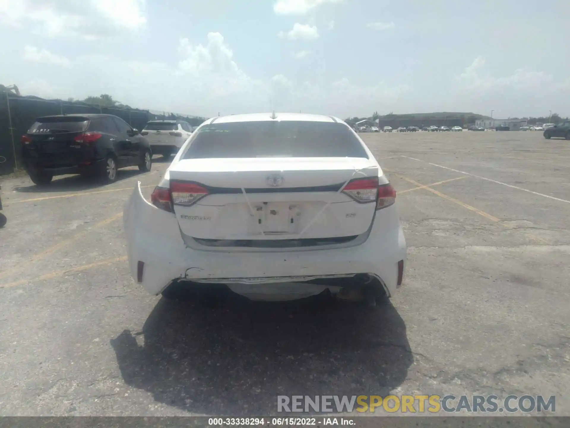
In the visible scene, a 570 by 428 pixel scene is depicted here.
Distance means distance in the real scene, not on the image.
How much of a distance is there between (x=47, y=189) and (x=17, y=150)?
4235 millimetres

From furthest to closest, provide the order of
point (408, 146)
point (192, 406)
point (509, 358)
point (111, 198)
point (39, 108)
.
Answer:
1. point (408, 146)
2. point (39, 108)
3. point (111, 198)
4. point (509, 358)
5. point (192, 406)

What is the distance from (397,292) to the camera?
423 centimetres

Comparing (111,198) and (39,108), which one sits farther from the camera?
(39,108)

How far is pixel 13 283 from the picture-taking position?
4.47m

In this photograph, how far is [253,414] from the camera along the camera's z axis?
2549 mm

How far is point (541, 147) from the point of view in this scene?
89.7 ft

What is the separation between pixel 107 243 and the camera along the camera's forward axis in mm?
5883

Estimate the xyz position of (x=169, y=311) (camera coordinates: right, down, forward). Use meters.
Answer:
(-0.99, 0.84, 3.84)

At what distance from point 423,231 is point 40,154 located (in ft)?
28.4

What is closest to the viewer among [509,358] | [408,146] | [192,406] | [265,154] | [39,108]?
[192,406]

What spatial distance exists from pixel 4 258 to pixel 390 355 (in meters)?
4.59

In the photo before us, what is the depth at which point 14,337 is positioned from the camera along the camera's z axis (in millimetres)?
3395

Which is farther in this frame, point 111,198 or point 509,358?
point 111,198

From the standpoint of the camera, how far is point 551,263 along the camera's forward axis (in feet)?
16.7

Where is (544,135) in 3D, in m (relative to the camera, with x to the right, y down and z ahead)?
(21.75, -6.55, 37.56)

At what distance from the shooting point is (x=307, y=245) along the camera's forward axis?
304cm

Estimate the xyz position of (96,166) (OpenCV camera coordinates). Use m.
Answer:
(-4.47, -1.12, 10.66)

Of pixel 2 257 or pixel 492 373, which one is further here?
pixel 2 257

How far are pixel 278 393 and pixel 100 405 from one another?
1042mm

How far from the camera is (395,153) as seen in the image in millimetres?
22250

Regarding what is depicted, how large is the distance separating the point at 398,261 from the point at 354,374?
82 cm

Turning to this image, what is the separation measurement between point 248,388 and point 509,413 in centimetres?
152
